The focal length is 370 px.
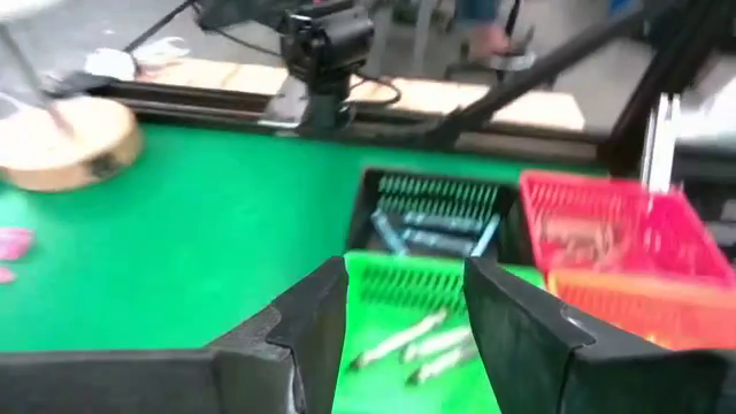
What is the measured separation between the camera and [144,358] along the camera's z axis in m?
0.04

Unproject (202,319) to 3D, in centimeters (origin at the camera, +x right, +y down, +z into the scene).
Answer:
(-13.8, 8.9, 30.4)

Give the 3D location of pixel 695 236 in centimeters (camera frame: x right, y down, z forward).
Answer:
(28.1, 2.2, 31.9)

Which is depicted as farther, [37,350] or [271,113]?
[271,113]

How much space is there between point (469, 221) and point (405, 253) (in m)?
0.08

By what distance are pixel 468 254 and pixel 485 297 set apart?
0.879ft

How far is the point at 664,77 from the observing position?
0.36 m

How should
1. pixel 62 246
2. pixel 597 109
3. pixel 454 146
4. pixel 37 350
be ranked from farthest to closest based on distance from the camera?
pixel 597 109 → pixel 454 146 → pixel 62 246 → pixel 37 350

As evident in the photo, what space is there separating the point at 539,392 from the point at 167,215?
39.2 centimetres

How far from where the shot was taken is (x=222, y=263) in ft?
1.12

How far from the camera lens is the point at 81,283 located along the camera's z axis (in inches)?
12.56

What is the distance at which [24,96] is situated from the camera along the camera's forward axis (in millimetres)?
475

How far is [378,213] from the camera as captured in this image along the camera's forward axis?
0.37 m

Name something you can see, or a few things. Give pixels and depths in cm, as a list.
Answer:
- grey-white crayons (420, 345): 28.9 cm

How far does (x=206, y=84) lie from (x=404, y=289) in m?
0.45

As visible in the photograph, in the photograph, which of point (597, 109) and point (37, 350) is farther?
point (597, 109)

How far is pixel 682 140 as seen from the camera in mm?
460

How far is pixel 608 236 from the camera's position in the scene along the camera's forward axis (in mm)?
368
